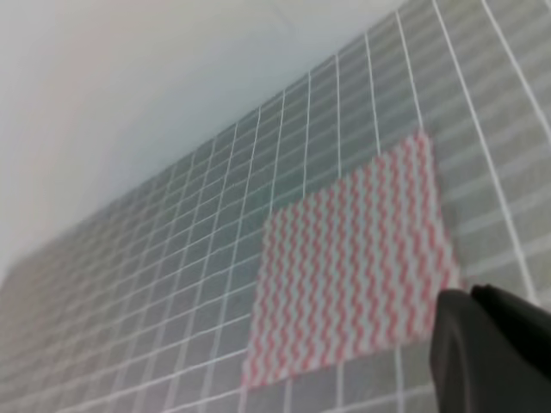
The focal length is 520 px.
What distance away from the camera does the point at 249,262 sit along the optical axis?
1.763 ft

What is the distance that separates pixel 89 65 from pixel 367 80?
1.335 ft

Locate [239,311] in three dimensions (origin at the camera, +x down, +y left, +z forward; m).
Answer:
(0.084, 0.025, 0.496)

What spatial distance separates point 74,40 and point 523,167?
612 millimetres

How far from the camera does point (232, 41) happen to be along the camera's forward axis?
2.332 feet

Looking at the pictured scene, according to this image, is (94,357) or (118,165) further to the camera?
(118,165)

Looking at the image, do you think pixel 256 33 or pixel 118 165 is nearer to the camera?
pixel 256 33

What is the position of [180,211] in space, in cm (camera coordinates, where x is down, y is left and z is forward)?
(-1.5, 11.7, 71.9)

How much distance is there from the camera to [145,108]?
2.654ft

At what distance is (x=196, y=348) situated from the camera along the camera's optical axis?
1.653 ft

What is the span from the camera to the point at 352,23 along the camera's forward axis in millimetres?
664

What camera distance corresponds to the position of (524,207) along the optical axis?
1.204 ft

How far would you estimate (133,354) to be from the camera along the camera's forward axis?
22.38 inches

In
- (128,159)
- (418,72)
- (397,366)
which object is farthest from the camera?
(128,159)

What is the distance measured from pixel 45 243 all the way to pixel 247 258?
2.097ft

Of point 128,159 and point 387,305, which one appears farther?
point 128,159

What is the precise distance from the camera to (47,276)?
88.5cm

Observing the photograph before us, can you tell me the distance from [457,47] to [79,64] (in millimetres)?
519

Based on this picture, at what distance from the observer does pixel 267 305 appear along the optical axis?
1.560 ft

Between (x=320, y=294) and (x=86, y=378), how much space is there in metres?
0.32

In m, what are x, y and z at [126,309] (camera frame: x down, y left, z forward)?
(0.106, 0.169, 0.640)

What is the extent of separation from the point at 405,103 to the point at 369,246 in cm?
18.1

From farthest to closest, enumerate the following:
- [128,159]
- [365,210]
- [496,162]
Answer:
[128,159], [365,210], [496,162]
